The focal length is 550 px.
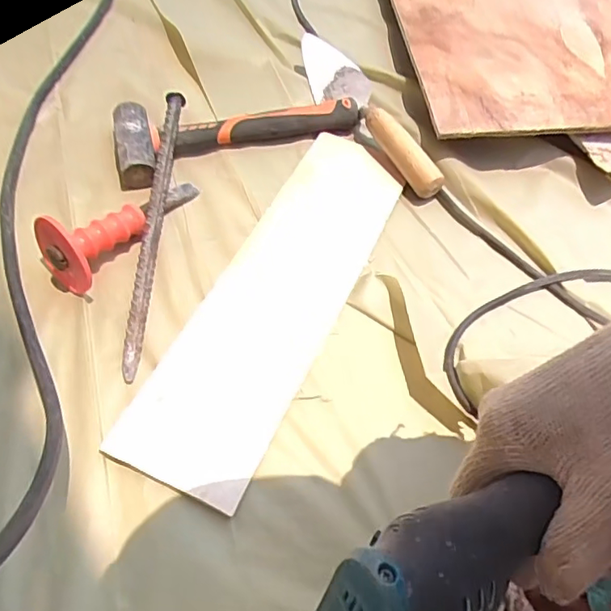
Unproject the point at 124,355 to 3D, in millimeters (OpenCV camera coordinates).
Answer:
(-159, 44, 484)

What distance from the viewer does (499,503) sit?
0.871 feet

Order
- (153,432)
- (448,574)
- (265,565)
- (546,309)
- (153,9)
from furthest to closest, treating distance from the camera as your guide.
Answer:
(153,9) > (546,309) > (153,432) > (265,565) > (448,574)

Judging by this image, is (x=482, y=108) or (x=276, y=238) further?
(x=482, y=108)

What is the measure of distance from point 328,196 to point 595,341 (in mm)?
369

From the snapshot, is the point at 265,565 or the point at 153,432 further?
the point at 153,432

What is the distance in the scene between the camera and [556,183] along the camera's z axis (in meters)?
0.64

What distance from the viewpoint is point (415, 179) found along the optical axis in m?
0.60

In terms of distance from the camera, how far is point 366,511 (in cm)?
44.2

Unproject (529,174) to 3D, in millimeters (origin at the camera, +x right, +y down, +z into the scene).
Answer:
(263, -154, 647)

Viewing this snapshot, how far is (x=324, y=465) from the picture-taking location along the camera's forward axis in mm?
457

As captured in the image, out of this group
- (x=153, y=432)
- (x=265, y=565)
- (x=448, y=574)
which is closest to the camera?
(x=448, y=574)

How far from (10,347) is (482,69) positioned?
1.941 ft

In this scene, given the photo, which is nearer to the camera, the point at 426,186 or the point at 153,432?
the point at 153,432

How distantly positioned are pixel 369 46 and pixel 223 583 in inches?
26.13

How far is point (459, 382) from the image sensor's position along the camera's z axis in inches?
19.39

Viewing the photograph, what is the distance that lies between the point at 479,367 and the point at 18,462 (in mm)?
387

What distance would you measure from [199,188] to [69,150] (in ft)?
0.51

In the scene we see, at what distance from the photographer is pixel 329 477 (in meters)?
0.45

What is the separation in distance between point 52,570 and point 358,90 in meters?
0.58

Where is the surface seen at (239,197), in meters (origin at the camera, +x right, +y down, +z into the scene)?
(-0.071, -0.116, 0.590)

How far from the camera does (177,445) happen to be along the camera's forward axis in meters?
0.45

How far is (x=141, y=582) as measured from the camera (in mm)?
400
